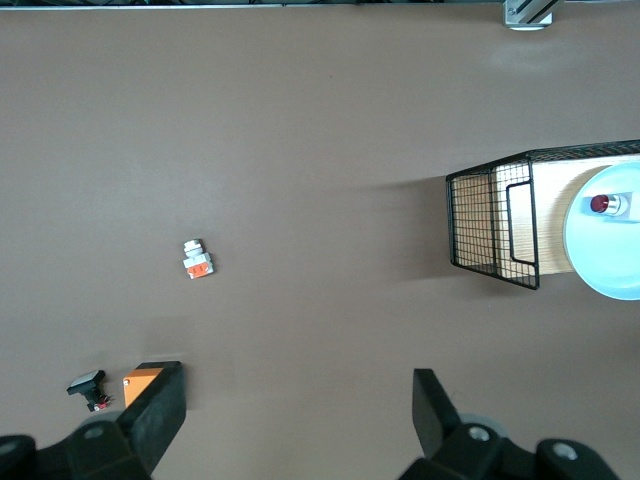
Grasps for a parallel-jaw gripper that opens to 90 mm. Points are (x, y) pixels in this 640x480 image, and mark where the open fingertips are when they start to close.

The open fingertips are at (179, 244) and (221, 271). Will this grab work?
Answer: Yes

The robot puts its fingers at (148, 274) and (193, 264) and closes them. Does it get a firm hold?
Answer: No

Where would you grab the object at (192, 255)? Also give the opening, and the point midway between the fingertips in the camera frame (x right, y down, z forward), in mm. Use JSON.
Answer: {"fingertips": [[182, 263], [216, 252]], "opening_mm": 60, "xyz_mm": [-210, 23, 659]}

